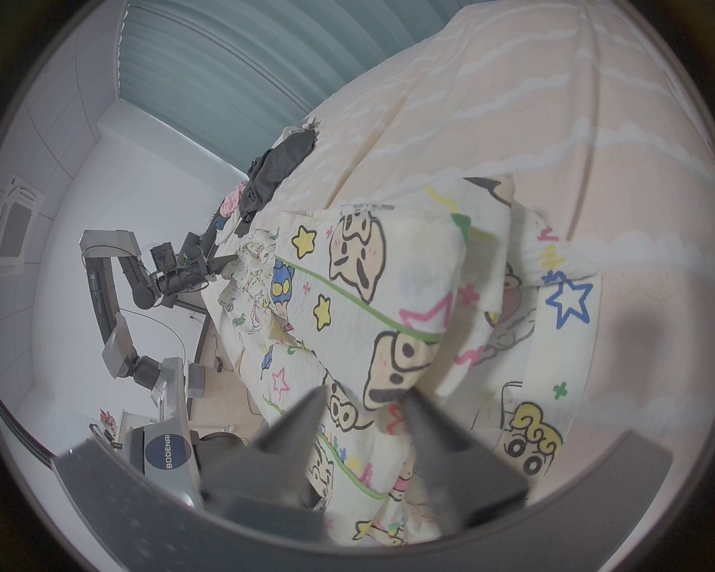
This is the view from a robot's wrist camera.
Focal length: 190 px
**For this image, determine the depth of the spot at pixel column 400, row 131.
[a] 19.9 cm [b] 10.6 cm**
[a] 19.9 cm

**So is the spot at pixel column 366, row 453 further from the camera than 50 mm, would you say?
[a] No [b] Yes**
[b] Yes

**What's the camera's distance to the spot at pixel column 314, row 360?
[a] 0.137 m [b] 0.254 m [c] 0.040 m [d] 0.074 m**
[a] 0.137 m

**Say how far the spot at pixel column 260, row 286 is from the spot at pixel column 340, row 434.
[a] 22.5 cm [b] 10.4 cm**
[a] 22.5 cm

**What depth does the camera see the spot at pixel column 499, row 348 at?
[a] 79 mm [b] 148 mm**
[a] 79 mm

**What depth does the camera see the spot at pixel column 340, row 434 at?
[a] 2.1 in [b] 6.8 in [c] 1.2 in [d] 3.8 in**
[d] 3.8 in

